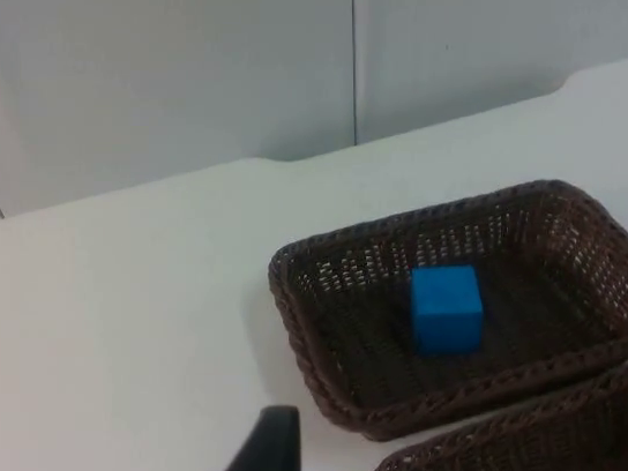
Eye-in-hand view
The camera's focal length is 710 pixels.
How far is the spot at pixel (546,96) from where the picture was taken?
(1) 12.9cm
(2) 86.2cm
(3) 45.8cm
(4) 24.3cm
(2) 86.2cm
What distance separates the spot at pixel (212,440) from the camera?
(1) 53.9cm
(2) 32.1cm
(1) 53.9cm
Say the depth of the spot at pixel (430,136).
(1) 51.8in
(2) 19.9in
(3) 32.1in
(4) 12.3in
(3) 32.1in
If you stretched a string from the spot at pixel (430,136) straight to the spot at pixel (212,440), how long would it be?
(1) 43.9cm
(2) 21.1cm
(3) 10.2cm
(1) 43.9cm
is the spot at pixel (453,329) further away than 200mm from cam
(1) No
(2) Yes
(2) Yes
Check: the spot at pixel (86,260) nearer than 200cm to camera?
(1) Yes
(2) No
(1) Yes
